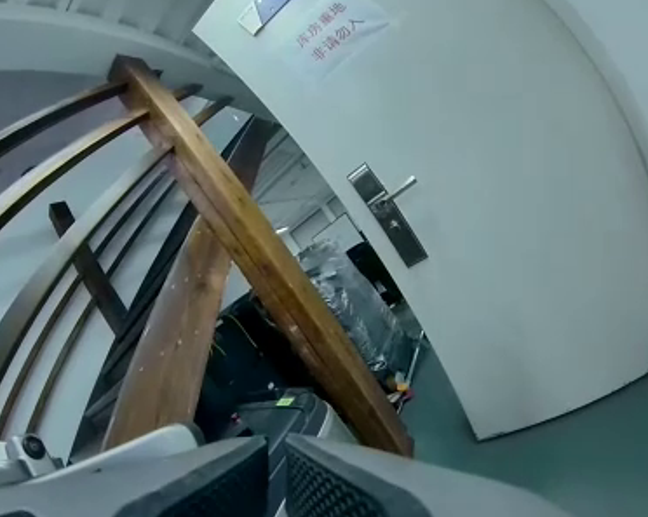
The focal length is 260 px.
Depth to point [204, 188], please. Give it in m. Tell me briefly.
Point [204, 188] has a depth from the camera of 0.944 m.
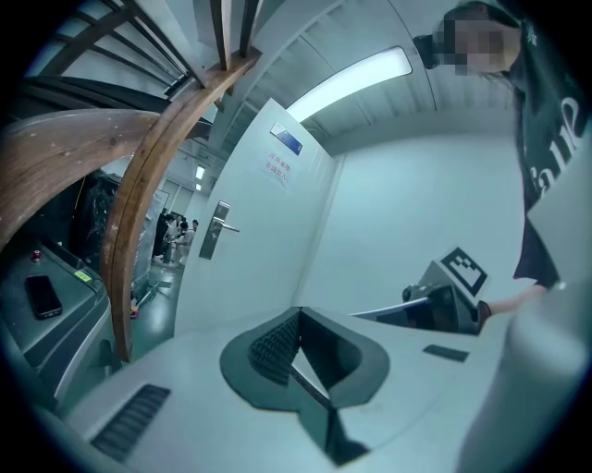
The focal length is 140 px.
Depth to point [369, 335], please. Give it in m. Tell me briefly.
Point [369, 335] has a depth from the camera of 0.063 m.
